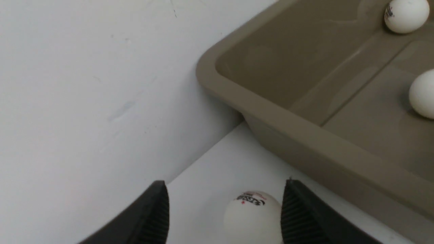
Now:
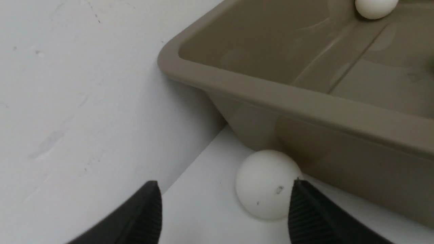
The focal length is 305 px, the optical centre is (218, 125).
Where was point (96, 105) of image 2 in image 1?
[162, 84]
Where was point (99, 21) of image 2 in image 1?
[176, 15]
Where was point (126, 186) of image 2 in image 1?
[171, 149]
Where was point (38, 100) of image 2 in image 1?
[122, 77]
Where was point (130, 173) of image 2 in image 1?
[176, 139]
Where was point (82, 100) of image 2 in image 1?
[153, 79]
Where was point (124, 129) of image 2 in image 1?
[178, 104]
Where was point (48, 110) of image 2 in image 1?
[128, 86]
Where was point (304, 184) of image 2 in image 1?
on the gripper
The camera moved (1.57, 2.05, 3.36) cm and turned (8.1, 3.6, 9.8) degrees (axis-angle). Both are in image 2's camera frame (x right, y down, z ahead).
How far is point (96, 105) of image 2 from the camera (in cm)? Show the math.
Same point in image 1: (162, 84)
Lens distortion: small
Corrected for the turn = (162, 84) rotated by (-8.1, -3.6, -9.8) degrees = (140, 139)
Disparity in x = 140 - 96 = 44 px
Pixels from centre = 140 - 218 = -78 px
Depth = (focal length · move right - pixels from centre · move ahead) / disparity = (305 · 1.57 - (-78) · 3.36) / 44 = (478.85 - (-262.08)) / 44 = 740.93 / 44 = 16.8 cm
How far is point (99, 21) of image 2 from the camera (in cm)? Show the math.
Same point in image 1: (176, 15)
Lens distortion: small
Corrected for the turn = (176, 15) rotated by (-8.1, -3.6, -9.8) degrees = (144, 70)
Disparity in y = 70 - 21 = 49 px
Pixels from centre = 70 - 125 = -55 px
Depth = (focal length · move down - pixels from centre · move ahead) / disparity = (305 · 2.05 - (-55) · 3.36) / 49 = (625.25 - (-184.8)) / 49 = 810.05 / 49 = 16.5 cm
